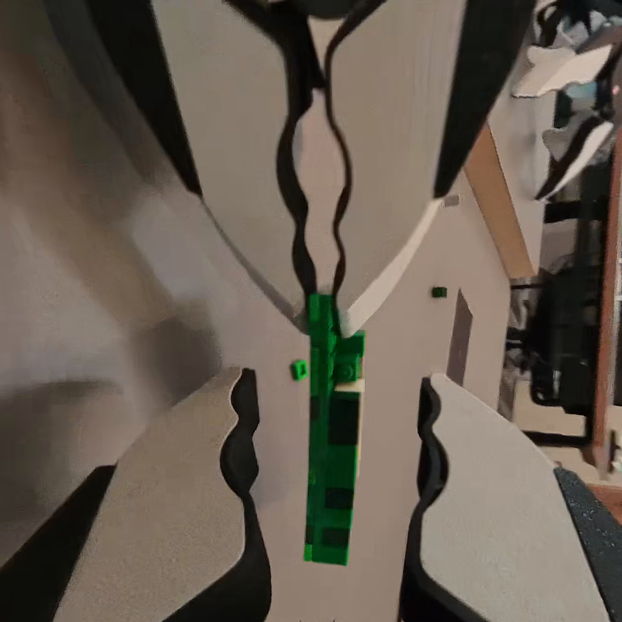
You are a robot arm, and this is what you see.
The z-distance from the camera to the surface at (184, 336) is 7 in.
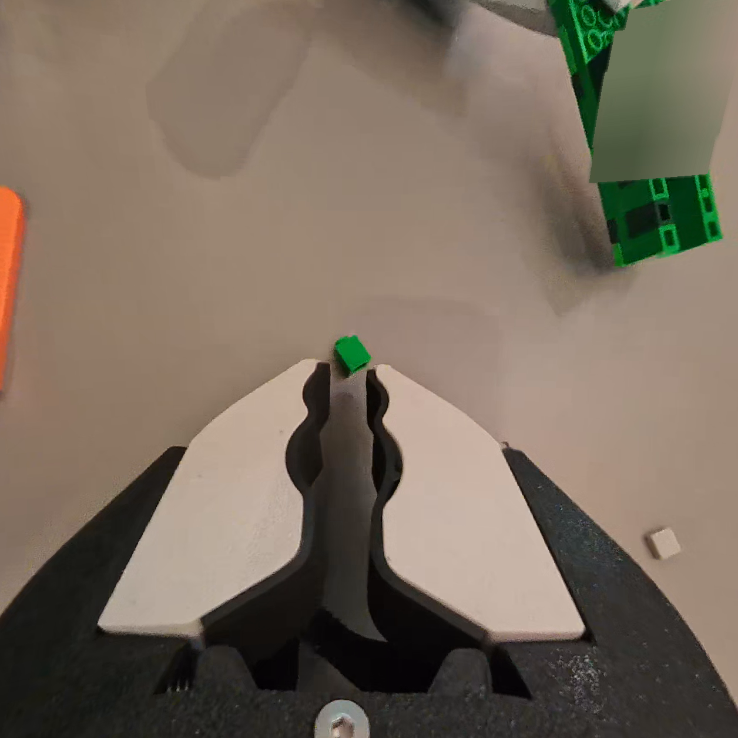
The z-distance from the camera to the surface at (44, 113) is 7 in.
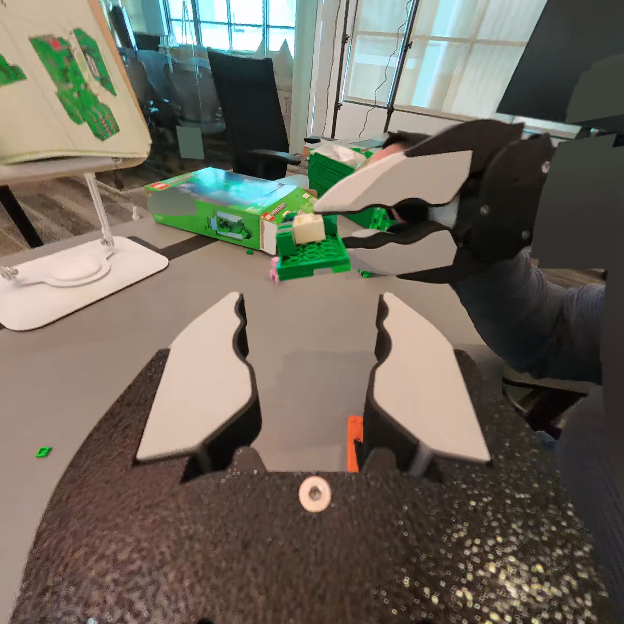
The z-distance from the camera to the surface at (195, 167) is 123 in.
